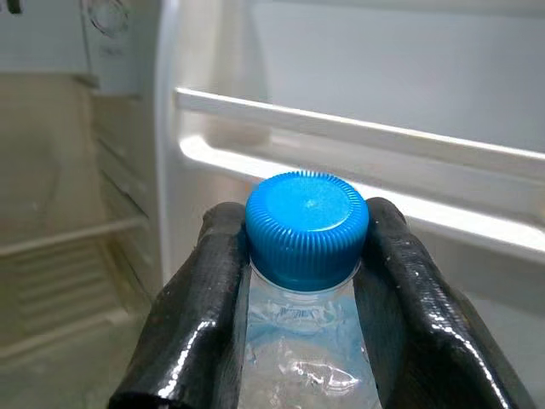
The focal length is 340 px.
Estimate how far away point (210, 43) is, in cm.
25.9
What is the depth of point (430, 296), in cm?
6.1
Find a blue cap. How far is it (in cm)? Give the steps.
Pixel: (307, 219)
Edge pixels: (247, 231), (365, 231)
Span in pixels = 365 − 247 = 118 px
Real span ≈ 2.8 cm
Depth = focal length × real span / span in pixels = 340 × 2.8 / 118 = 8.1 cm
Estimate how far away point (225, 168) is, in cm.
24.8
